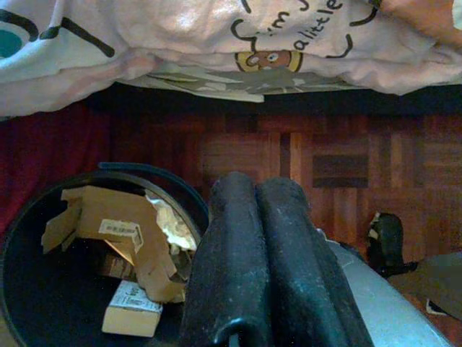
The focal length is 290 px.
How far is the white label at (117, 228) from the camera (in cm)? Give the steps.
Physical size ≈ 7.9 cm
Edge pixels: (102, 220), (143, 242)
Size in pixels = √((143 − 102)² + (242 − 220)²) = 47 px
Distance = focal length × physical size / size in pixels = 290 × 7.9 / 47 = 48.7 cm
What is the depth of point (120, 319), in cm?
46.6
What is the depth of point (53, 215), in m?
0.439
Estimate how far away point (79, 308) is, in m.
0.469
